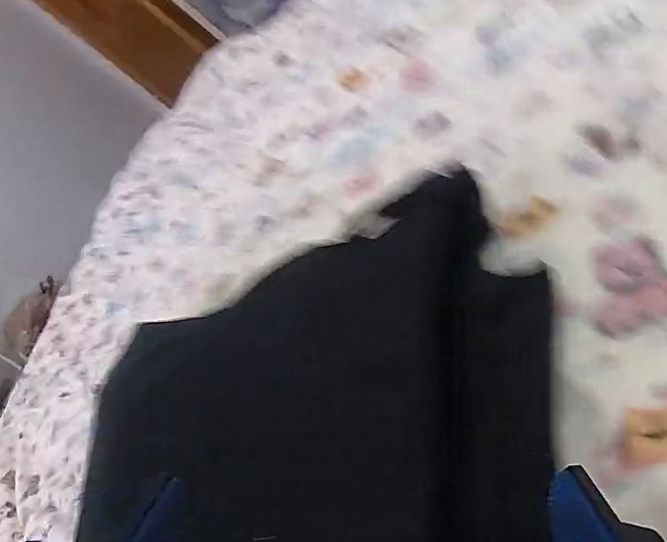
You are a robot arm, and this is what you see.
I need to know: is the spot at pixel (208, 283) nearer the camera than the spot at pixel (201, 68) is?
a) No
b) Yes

b

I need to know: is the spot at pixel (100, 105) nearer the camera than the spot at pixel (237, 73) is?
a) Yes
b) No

b

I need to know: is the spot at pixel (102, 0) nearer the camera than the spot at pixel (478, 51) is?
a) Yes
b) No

b

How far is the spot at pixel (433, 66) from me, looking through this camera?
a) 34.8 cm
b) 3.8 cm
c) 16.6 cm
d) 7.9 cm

a

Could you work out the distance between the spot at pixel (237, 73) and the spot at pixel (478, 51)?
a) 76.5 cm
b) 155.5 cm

a

